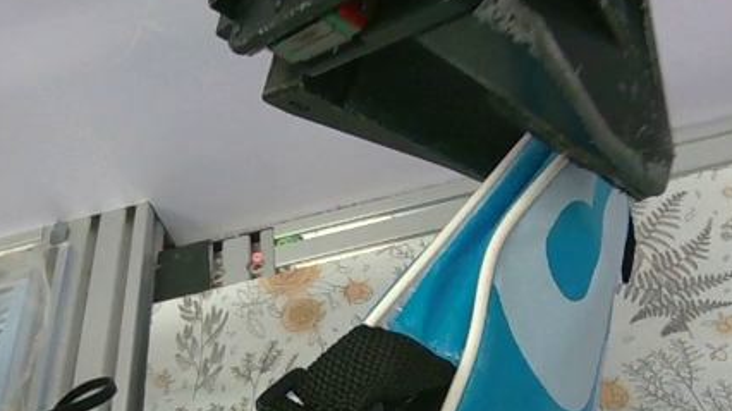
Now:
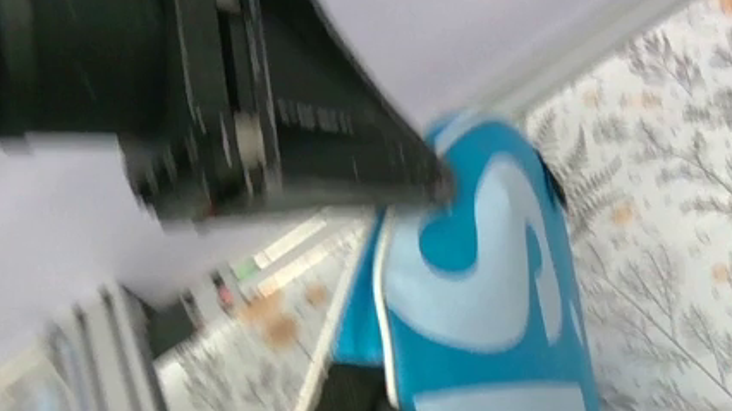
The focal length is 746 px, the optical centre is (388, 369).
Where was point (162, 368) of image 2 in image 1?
[158, 309]
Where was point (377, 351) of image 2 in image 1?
[452, 341]
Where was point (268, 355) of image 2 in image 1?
[279, 333]
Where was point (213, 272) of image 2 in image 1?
[253, 230]
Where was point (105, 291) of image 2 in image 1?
[133, 208]
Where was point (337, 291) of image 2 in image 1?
[380, 294]
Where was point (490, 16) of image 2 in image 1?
hidden
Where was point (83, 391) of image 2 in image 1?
[65, 299]
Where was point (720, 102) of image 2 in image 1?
out of view
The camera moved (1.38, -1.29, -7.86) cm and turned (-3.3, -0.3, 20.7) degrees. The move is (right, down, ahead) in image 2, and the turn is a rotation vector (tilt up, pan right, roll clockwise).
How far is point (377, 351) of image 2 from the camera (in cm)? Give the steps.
Same point in image 1: (452, 341)
Lens distortion: small
Without the rotation = (452, 341) rotated by (3.3, 0.3, -20.7) degrees = (434, 277)
Shift in y = 277 − 351 = -74 px
Pixels from centre = 277 − 369 = -92 px
Depth = (focal length × move down − pixels from centre × move ahead) ÷ shift = (746 × (-1.29) − (-92) × (-7.86)) ÷ (-74) = (-962.34 − 723.12) ÷ (-74) = -1685.46 ÷ (-74) = 22.8 cm
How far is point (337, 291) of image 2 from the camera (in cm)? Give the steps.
Same point in image 1: (380, 294)
Lens distortion: small
Without the rotation = (380, 294) rotated by (3.3, 0.3, -20.7) degrees = (350, 258)
Shift in y = 258 − 291 = -33 px
Pixels from centre = 258 − 369 = -111 px
Depth = (focal length × move down − pixels from centre × move ahead) ÷ shift = (746 × (-1.29) − (-111) × (-7.86)) ÷ (-33) = (-962.34 − 872.46) ÷ (-33) = -1834.8 ÷ (-33) = 55.6 cm
